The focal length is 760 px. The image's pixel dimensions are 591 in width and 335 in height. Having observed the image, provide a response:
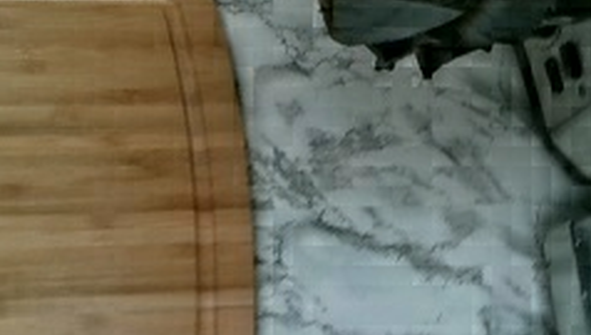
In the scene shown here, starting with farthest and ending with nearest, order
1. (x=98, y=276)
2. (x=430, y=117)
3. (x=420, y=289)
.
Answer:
(x=430, y=117), (x=420, y=289), (x=98, y=276)

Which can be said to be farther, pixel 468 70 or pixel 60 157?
pixel 468 70

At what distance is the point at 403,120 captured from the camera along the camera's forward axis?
389 mm

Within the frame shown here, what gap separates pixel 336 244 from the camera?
1.202 feet

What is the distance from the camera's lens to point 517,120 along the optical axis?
15.65 inches

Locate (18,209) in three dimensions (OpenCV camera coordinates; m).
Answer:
(-0.121, 0.018, 0.332)

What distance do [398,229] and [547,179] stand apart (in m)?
0.082

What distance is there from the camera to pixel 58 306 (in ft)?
1.061

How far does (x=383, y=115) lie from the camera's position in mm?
389

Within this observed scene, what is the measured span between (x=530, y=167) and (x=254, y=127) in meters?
0.141

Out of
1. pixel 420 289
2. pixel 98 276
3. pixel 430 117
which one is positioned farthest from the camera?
pixel 430 117

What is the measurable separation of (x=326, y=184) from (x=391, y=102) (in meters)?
0.055

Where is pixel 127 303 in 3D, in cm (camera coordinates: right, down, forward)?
(-7.3, 5.9, 32.8)

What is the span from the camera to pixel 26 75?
350 millimetres

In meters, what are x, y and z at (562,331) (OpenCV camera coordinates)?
(0.115, 0.071, 0.331)

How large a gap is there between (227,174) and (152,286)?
0.061m

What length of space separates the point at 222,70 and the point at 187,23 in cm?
2.9

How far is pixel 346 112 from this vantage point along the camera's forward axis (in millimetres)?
386

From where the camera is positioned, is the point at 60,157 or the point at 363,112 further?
the point at 363,112

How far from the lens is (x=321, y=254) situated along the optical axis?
0.364 m

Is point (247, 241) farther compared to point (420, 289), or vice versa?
point (420, 289)

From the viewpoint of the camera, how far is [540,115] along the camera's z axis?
0.400m

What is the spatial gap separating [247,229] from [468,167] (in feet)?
0.392
